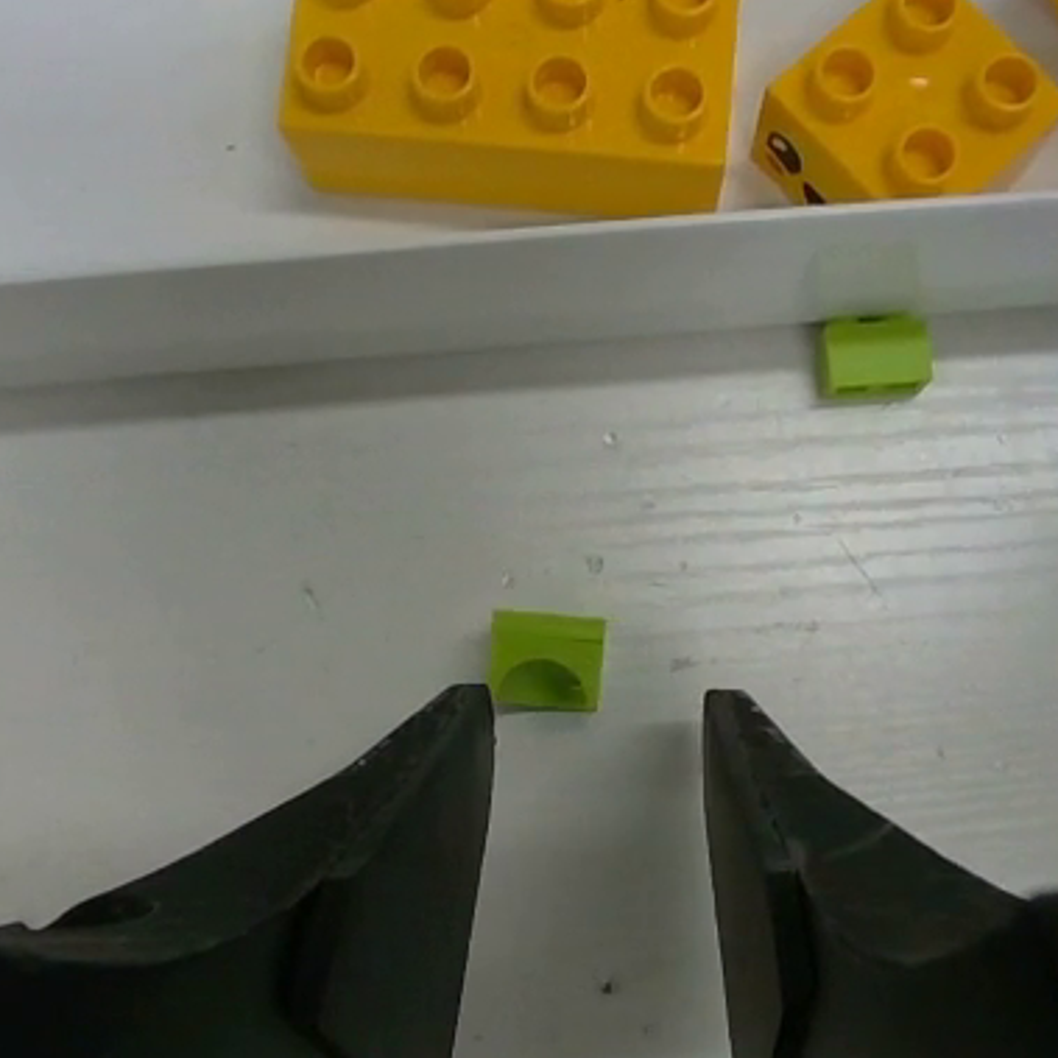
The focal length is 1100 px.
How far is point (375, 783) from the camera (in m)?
0.11
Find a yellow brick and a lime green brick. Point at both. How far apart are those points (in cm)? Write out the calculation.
Yellow brick: at (484, 73), depth ≈ 15.2 cm
Lime green brick: at (545, 654), depth ≈ 15.7 cm
Offset across the image ≈ 8.2 cm
Depth offset = 15.7 - 15.2 = 0.5 cm
Straight-line distance = √(offset across the image² + depth offset²) = √(8.2² + 0.5²) = 8.2 cm
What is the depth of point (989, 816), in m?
0.17
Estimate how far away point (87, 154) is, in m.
0.17
